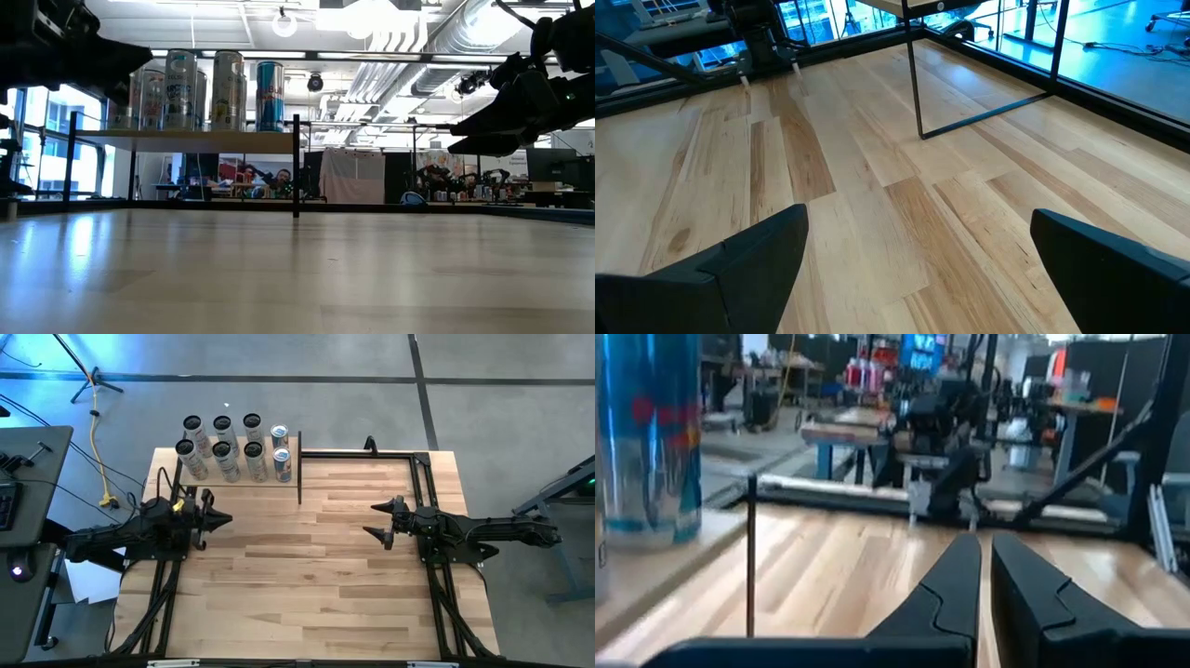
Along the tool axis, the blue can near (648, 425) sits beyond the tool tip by 125 mm.
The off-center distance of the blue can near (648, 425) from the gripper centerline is 168 mm left.
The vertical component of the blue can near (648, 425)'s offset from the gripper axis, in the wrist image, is 6 mm up.
